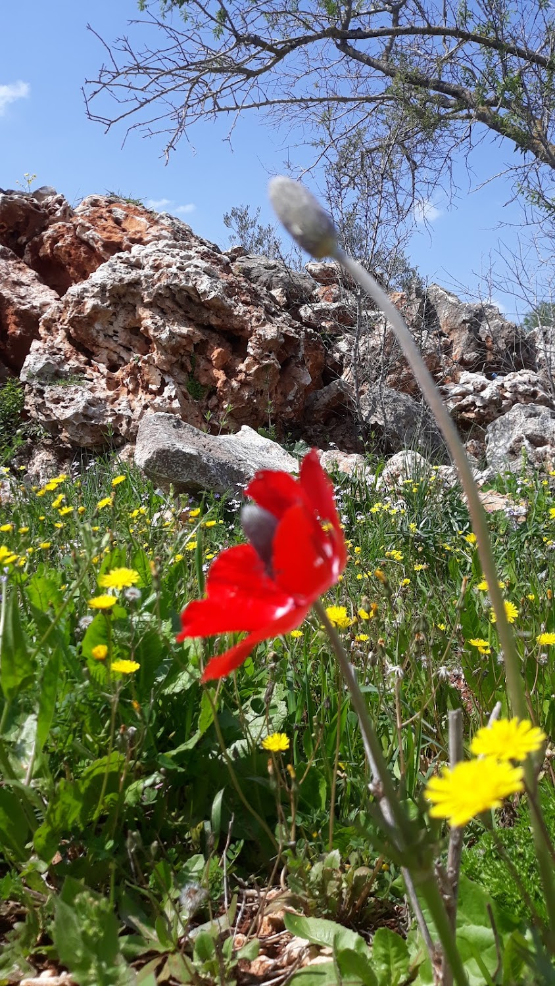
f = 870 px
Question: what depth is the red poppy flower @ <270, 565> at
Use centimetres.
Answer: around 28.1cm

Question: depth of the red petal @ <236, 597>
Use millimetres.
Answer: around 282mm

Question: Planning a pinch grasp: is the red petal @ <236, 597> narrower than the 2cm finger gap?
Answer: no

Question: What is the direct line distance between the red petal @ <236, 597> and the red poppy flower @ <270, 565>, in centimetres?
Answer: around 1.5cm

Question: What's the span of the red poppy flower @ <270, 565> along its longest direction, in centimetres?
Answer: around 7.6cm

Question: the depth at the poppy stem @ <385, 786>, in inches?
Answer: around 10.0in

